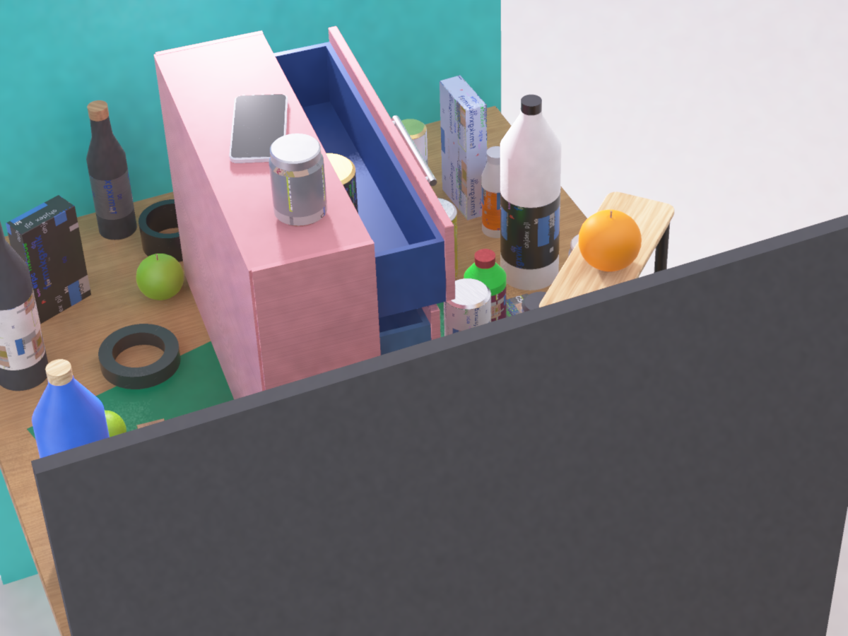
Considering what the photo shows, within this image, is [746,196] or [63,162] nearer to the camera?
[63,162]

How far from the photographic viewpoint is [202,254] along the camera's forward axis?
2.62 metres

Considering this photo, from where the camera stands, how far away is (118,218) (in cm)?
292.2

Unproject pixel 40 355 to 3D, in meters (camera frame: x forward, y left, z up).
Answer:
(2.676, 0.543, -0.054)

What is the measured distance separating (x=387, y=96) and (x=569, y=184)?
1.25 m

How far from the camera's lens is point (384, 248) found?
2478mm

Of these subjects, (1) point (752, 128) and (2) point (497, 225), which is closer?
(2) point (497, 225)

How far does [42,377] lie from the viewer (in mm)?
2696

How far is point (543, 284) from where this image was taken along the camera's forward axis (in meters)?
2.83

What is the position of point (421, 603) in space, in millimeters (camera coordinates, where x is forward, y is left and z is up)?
(2206, 3, -333)

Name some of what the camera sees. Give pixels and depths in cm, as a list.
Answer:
- bottle [530, 199]: 271.7 cm
- box [51, 255]: 275.0 cm

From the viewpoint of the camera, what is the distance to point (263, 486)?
1.99 meters

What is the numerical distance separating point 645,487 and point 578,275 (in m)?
0.31

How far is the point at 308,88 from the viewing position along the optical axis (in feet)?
8.91

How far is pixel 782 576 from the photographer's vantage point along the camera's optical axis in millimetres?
2472

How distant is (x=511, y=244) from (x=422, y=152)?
0.821ft

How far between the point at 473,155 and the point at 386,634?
92.0 centimetres
